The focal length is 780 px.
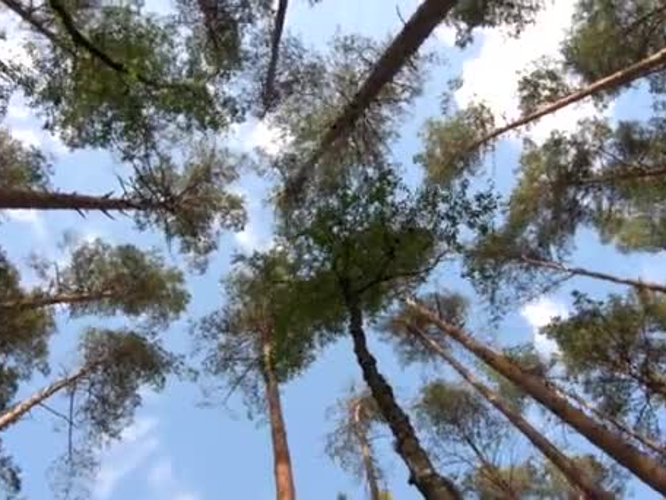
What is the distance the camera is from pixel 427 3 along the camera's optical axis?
930cm

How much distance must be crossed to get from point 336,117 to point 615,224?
5.39 metres

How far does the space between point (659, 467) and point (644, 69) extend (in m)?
5.48

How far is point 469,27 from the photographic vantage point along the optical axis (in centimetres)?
1241

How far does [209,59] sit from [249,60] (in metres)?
0.83

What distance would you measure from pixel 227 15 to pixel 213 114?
2.43 metres

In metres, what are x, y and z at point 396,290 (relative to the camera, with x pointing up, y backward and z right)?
(-0.57, -11.09, 0.90)

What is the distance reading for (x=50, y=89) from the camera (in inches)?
409

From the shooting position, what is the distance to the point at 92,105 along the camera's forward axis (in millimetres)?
9271

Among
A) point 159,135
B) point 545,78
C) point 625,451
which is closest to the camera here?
point 625,451

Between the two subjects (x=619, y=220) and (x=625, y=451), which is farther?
(x=619, y=220)

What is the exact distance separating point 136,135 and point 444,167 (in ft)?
19.8

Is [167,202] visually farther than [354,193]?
Yes

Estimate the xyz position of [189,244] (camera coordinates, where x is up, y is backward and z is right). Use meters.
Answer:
(0.09, -14.08, -2.59)

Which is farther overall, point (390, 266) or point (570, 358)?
point (570, 358)

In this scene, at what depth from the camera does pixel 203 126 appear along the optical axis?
32.7 feet

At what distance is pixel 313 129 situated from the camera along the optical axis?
14.0m

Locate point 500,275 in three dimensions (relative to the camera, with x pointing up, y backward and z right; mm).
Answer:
(-451, -13815, 2953)

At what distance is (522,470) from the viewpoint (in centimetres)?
1527

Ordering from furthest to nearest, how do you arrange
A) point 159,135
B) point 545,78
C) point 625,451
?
point 545,78, point 159,135, point 625,451

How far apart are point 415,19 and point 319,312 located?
3.77 metres

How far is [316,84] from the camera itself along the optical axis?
550 inches

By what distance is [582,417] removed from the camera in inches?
354
